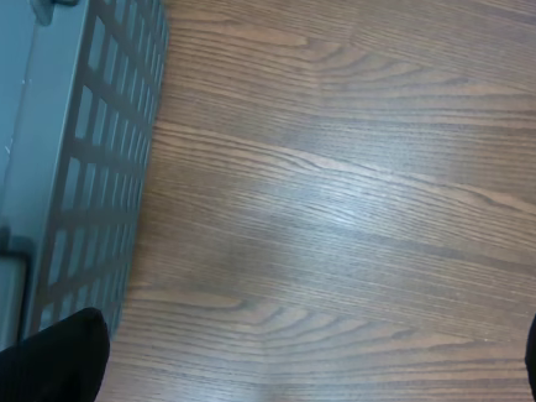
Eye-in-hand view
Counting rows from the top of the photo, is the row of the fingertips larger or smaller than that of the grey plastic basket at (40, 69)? larger
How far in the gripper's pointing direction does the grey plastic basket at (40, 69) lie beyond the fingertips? approx. 10.5 cm
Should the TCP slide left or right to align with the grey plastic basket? left
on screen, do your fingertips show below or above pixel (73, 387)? above
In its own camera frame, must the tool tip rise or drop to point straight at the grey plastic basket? up
